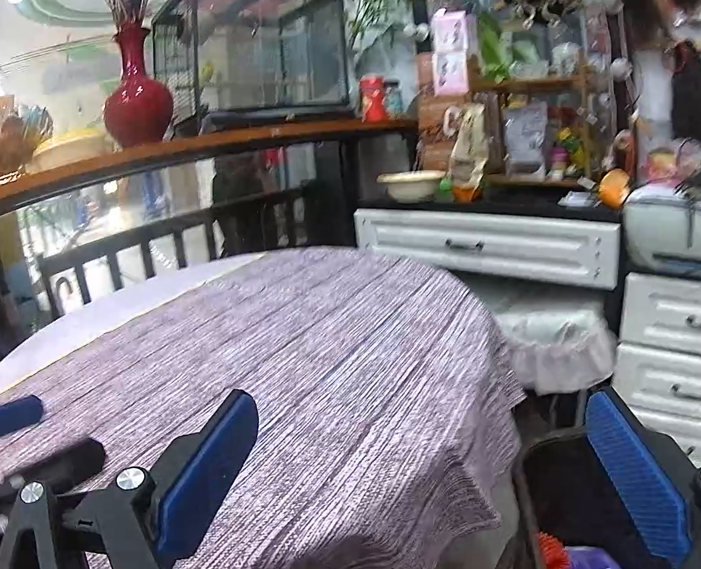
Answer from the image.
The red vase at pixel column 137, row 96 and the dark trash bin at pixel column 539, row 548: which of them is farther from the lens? The red vase.
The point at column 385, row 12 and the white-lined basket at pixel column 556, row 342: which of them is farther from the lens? The point at column 385, row 12.
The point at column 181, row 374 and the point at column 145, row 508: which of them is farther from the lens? The point at column 181, row 374.
